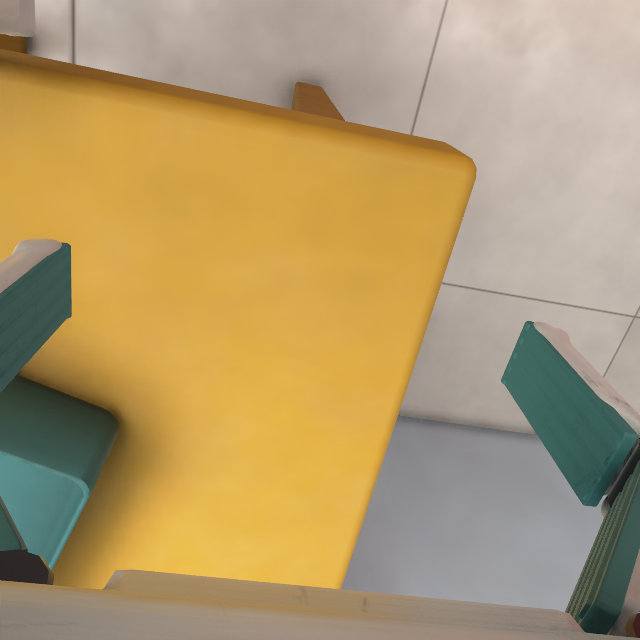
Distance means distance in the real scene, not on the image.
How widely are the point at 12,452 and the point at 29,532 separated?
114 mm

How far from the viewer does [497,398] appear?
4.161 feet

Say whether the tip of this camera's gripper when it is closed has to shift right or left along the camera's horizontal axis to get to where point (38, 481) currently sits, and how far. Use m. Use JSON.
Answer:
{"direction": "left", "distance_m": 0.146}

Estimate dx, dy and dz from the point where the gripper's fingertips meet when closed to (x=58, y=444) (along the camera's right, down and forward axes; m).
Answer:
(-0.110, 0.056, 0.062)

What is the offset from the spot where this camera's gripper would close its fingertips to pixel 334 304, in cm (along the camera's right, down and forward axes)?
(1.2, -0.6, 7.6)

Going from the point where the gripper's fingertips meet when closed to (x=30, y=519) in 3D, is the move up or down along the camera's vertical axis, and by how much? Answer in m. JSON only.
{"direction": "down", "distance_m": 0.113}

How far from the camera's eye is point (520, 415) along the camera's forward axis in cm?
129.4

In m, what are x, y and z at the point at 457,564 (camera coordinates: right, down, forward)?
(0.237, 0.422, 0.917)

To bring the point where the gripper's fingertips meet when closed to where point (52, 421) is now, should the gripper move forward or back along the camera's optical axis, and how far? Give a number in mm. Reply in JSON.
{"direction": "forward", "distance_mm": 70}

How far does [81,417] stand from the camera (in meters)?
0.254

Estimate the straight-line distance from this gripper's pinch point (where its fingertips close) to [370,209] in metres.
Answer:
0.078

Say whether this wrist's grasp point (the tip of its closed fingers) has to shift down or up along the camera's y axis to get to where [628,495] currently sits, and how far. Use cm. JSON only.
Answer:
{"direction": "down", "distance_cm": 3.7}

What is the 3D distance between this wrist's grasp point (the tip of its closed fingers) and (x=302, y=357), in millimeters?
91

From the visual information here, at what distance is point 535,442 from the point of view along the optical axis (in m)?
1.293

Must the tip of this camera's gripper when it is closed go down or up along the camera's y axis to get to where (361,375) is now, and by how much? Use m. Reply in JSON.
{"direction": "down", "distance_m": 0.029}

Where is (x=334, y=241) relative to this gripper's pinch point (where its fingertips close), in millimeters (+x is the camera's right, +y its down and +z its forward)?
(12, -34, 62)

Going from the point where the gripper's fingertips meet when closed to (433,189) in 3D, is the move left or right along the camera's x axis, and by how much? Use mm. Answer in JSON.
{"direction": "right", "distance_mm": 54}

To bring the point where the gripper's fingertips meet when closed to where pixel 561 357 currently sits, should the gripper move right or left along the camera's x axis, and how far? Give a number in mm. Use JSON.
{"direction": "right", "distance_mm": 76}

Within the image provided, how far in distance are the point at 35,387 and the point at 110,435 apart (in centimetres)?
4.2

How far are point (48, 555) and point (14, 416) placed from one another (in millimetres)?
124
